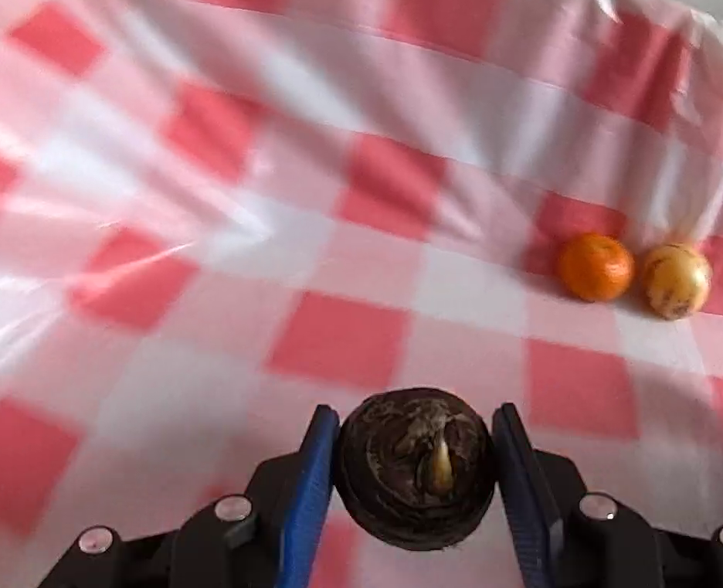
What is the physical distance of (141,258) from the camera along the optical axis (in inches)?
9.08

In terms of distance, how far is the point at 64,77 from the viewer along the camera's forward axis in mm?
197

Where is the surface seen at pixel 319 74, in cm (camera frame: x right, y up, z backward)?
(-2.6, 12.1, -24.3)

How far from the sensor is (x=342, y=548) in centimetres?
14.2

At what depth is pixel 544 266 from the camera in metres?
0.27

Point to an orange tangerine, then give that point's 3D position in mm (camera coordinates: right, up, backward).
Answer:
[595,265], at (127, 16, -237)

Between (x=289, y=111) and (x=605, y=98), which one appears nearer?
(x=605, y=98)

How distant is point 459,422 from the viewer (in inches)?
4.14

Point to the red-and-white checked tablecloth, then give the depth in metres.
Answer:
(110, 225), 0.216 metres

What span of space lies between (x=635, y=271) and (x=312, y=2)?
247 mm

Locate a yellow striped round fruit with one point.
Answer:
(674,280)

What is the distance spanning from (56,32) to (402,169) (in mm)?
224

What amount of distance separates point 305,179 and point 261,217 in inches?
1.33

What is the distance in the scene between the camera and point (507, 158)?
0.25 metres

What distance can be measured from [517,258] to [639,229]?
3.10 inches

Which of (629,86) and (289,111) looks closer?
(629,86)

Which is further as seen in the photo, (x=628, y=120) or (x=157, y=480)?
(x=628, y=120)

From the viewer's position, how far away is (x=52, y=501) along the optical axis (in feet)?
0.45

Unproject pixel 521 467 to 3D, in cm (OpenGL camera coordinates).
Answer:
(3.0, -3.4, -8.4)

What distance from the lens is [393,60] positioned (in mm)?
231
